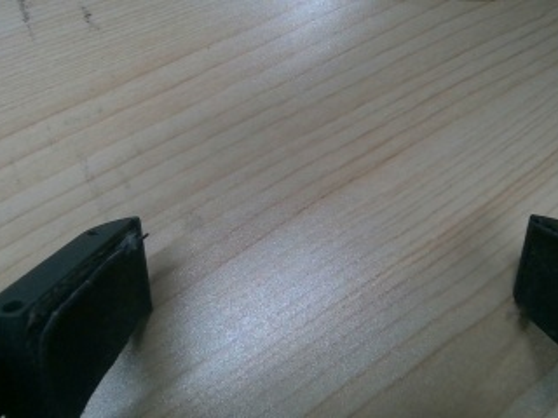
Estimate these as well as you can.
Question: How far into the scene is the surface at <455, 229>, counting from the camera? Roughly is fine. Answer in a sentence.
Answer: Along the camera's viewing axis, the surface at <455, 229> is 5 inches out.

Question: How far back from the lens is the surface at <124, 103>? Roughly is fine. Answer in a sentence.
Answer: Seen from the camera, the surface at <124, 103> lies at a depth of 6 inches.

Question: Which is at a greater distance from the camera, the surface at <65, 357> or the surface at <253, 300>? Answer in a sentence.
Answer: Of the two, the surface at <65, 357> and the surface at <253, 300>, the farther is the surface at <253, 300>.

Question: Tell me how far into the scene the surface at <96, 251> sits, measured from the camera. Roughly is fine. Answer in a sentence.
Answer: The distance from the camera to the surface at <96, 251> is 3 inches.

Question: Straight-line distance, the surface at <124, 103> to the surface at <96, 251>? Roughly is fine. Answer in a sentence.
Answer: The distance of the surface at <124, 103> from the surface at <96, 251> is about 4 inches.

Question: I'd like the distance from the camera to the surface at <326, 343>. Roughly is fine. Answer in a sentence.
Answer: The distance between the lens and the surface at <326, 343> is 5 inches.

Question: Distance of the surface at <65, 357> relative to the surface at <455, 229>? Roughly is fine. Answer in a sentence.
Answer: distance from the surface at <455, 229> to the surface at <65, 357> is roughly 5 inches

